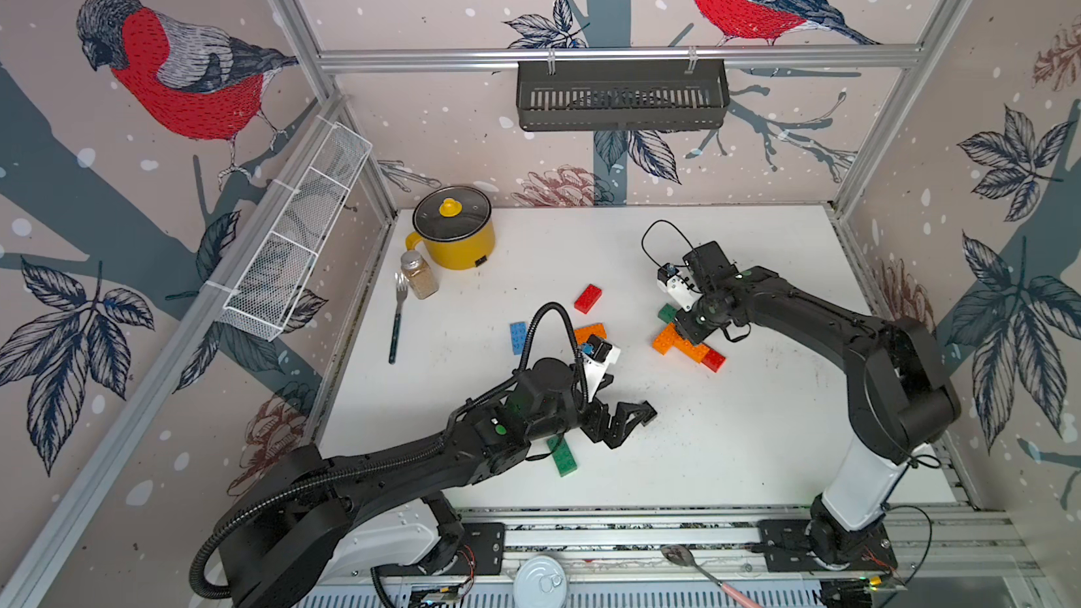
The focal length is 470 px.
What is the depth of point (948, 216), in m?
0.878
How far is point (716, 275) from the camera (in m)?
0.746
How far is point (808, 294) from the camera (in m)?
0.616
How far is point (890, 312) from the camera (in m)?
1.078
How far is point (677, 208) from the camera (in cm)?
125.7
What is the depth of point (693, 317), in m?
0.838
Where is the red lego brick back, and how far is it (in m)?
(588, 298), 1.034 m
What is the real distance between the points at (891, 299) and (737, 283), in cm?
61.4
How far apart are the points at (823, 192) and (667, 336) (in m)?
0.631
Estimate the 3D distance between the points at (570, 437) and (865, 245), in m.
0.858
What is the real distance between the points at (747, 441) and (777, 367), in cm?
17.1
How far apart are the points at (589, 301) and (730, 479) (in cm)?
42.9
